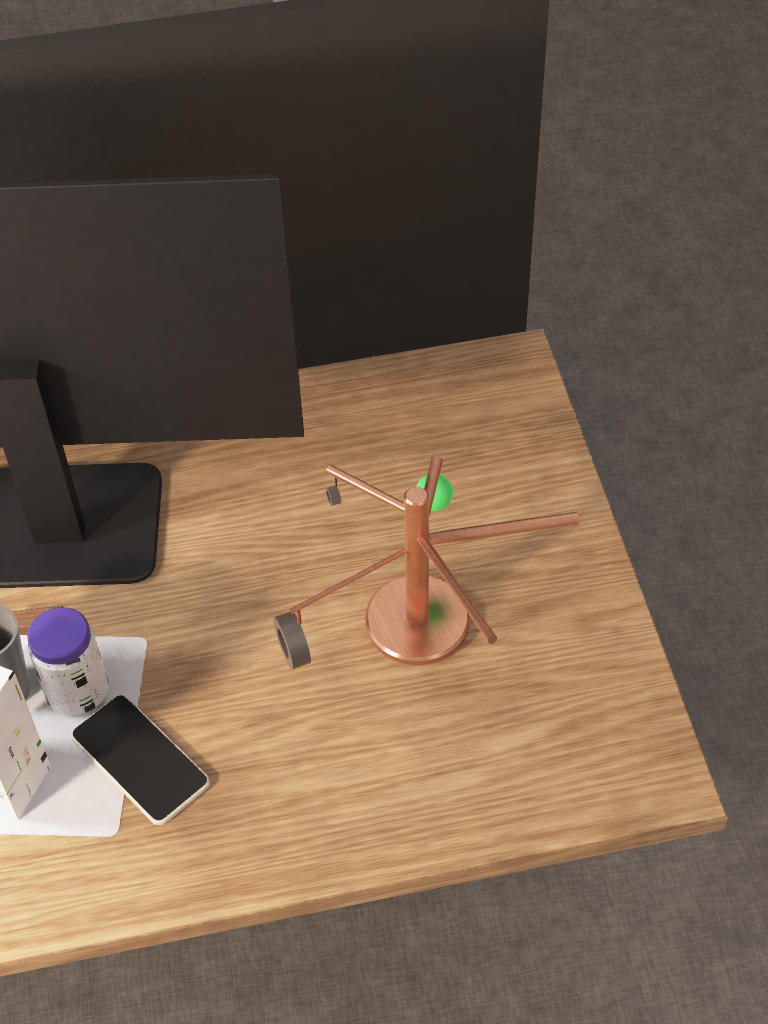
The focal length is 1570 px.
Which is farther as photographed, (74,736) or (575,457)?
(575,457)

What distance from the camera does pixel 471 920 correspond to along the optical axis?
2374 millimetres

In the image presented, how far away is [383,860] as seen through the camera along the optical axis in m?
1.53

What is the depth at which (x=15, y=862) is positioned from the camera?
5.044ft

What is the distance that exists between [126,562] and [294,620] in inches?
11.76

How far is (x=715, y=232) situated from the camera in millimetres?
3299

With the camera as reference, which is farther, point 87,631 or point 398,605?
point 398,605

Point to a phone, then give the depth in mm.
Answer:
(140, 759), 1594 mm

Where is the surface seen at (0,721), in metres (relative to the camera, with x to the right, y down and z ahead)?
(-0.358, 0.195, 1.461)

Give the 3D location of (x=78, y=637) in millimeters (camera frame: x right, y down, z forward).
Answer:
(-305, 125, 1562)

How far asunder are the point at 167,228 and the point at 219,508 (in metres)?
0.45

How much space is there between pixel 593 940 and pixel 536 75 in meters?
1.28

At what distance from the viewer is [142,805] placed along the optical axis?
5.126 feet

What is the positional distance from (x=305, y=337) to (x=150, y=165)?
0.35m

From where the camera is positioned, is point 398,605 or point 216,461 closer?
point 398,605

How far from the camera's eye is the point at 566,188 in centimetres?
339.5

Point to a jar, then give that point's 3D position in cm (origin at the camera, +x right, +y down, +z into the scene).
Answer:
(67,661), at (-31.5, 14.9, 155.8)

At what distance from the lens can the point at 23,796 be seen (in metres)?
1.56

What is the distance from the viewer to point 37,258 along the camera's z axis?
4.799 ft
